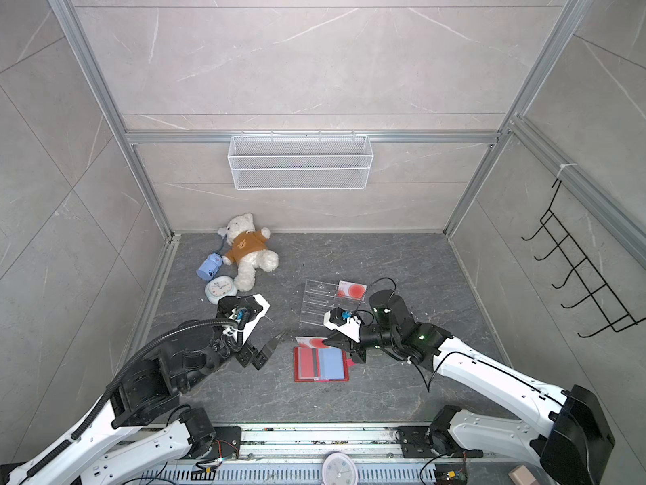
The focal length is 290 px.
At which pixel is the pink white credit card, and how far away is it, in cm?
(345, 289), 93.7 cm
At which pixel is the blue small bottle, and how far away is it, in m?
(208, 270), 1.046 m
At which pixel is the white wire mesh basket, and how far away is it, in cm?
(275, 165), 90.2 cm
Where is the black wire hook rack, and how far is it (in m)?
(565, 240), 0.739 m
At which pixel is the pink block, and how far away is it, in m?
(518, 476), 0.687 m
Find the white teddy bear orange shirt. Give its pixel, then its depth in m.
(247, 247), 1.072 m
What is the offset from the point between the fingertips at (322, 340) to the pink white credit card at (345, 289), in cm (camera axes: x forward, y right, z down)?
19.6, 9.1, -10.8
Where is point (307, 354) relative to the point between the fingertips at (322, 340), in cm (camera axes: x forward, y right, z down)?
15.8, -3.4, 8.6
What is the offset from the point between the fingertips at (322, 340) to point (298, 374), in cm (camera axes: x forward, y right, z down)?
11.7, -6.0, 13.0
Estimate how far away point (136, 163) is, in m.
0.987
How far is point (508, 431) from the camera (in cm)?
52.0
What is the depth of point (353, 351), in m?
0.645
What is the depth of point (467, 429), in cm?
59.9
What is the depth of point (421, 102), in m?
0.876
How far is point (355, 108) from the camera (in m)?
0.877
